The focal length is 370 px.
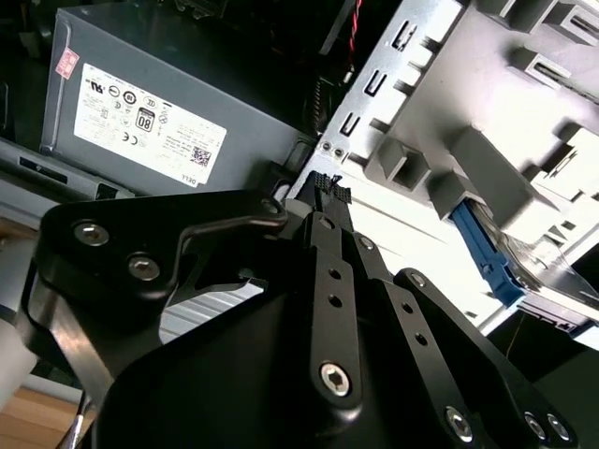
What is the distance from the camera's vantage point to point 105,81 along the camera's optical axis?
0.188 metres

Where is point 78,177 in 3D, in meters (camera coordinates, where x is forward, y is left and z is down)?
(0.209, 0.125, -0.026)

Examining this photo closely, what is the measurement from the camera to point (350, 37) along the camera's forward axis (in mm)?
163

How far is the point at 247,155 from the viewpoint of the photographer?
206 millimetres

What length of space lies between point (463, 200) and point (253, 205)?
0.942ft

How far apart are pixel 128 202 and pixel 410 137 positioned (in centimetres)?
31.0

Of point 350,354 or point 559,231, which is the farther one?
point 559,231

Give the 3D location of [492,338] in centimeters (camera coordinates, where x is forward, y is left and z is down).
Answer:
(158.2, -83.9, 49.8)

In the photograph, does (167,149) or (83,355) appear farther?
(167,149)

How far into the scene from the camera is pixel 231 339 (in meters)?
0.071

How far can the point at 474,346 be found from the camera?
0.316 feet

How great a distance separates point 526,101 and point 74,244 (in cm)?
36.9

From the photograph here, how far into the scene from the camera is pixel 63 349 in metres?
0.071

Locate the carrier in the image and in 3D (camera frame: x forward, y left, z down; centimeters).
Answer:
(485, 251), at (28.9, -14.7, 2.2)

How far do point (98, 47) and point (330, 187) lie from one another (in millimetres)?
133

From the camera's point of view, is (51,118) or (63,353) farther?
(51,118)

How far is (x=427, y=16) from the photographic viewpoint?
0.151 metres

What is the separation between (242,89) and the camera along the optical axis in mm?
204
